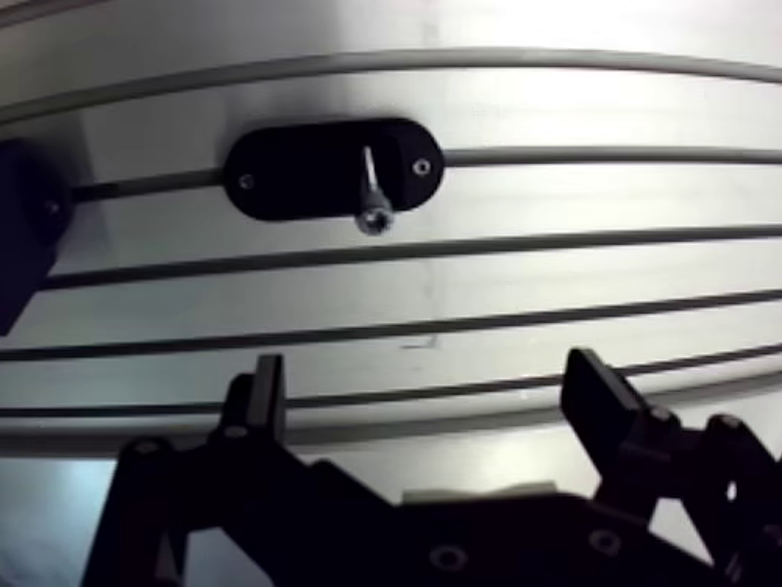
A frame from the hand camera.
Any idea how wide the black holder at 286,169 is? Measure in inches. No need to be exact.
2 inches
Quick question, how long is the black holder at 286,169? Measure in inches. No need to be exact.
4 inches
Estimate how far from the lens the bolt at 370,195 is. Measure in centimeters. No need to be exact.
24 centimeters
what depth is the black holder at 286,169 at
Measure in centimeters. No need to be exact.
27 centimeters
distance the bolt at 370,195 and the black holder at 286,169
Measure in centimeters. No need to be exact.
5 centimeters
